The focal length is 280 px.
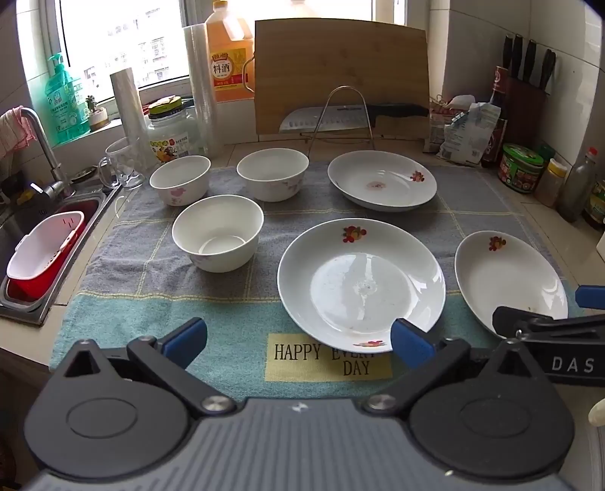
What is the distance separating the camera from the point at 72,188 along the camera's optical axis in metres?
0.539

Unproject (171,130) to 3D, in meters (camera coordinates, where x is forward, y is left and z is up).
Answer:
(0.477, 0.254, 0.244)

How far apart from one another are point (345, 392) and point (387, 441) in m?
0.203

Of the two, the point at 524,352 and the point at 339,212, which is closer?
the point at 524,352

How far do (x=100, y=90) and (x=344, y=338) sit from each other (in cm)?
91.2

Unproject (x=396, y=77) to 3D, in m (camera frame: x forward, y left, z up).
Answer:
(0.454, -0.190, 0.348)

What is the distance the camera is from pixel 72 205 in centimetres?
50.1

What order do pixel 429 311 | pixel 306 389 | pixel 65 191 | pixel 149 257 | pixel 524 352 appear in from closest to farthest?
pixel 524 352, pixel 306 389, pixel 429 311, pixel 149 257, pixel 65 191

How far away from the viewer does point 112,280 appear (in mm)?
325

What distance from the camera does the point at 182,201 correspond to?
1.364 ft

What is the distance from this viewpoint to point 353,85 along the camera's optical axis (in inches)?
18.25

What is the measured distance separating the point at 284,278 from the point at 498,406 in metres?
0.251

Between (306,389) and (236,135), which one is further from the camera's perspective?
(236,135)

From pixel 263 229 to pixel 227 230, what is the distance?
0.052 meters

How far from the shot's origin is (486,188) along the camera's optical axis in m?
0.461

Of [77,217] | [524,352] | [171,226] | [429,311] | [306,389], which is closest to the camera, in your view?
[524,352]

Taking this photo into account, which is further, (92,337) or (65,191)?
(65,191)

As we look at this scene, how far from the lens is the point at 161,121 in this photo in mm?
463

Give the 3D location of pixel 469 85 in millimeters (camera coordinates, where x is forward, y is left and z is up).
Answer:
(491, -405, 402)

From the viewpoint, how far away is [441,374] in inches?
2.70

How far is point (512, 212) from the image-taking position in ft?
1.330

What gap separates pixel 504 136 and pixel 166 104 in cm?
72.5

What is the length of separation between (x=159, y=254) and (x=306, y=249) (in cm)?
20.6
